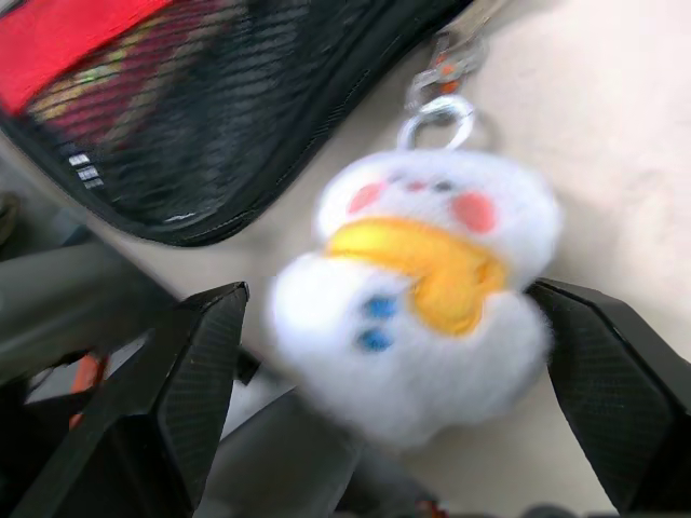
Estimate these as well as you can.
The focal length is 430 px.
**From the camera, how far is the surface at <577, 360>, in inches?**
3.1 inches

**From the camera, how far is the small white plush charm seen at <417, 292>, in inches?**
3.1 inches

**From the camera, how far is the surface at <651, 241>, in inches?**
4.0 inches

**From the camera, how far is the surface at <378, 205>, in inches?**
3.5 inches

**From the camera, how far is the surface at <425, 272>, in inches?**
3.1 inches

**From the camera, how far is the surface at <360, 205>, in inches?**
3.7 inches

